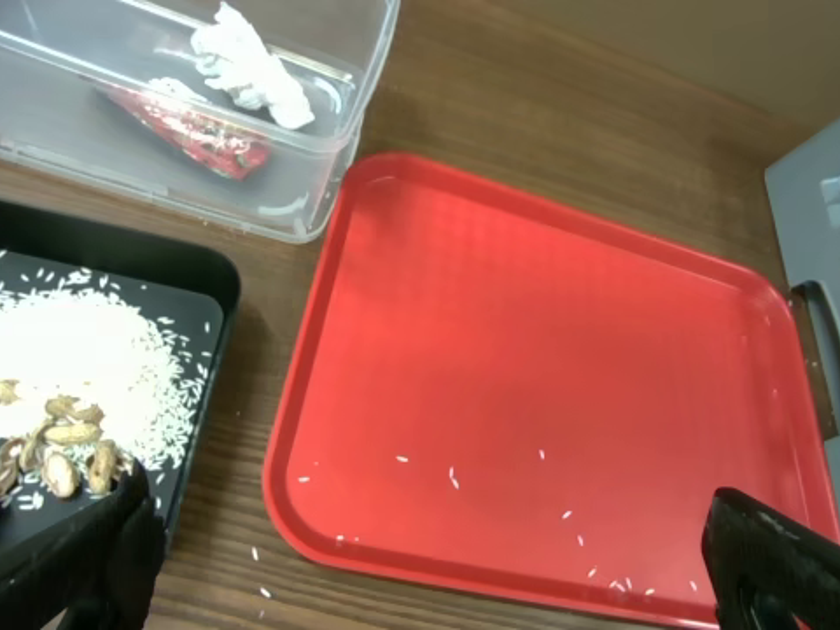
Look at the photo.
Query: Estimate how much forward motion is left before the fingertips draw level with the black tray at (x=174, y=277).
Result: Approximately 0.250 meters.
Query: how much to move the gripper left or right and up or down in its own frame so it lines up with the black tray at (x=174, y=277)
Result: Left 0.158 meters, down 0.059 meters.
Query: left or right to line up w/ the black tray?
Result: Left.
